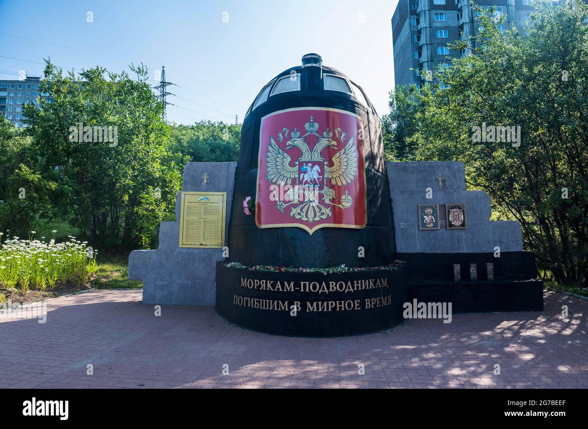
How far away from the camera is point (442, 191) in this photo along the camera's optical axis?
10.1m

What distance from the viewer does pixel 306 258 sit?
7656 millimetres

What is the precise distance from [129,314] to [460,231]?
978 cm

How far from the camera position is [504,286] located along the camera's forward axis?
9.20 metres

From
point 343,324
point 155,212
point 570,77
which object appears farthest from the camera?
point 155,212

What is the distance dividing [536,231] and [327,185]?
1149cm

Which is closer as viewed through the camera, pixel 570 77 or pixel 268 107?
pixel 268 107

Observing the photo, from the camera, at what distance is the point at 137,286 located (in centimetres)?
1391

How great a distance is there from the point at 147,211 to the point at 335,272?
13842 millimetres

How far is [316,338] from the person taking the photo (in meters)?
7.03

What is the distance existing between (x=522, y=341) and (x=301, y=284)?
4.61 metres

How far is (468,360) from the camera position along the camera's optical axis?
5.63 meters

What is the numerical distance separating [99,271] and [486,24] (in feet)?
64.2

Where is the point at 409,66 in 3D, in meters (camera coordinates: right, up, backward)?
(16.47, 21.23, -47.59)

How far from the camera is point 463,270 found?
9727 mm

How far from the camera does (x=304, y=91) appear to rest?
8477mm

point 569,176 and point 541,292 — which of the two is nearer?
point 541,292

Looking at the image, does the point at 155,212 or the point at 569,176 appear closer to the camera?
the point at 569,176

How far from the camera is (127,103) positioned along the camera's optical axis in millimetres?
21312

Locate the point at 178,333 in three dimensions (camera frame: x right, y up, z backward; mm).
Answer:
(-2541, -2636, -7344)

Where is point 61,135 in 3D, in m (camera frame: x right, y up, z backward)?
(-13.26, 4.52, -18.98)

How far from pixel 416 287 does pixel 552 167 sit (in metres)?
7.25
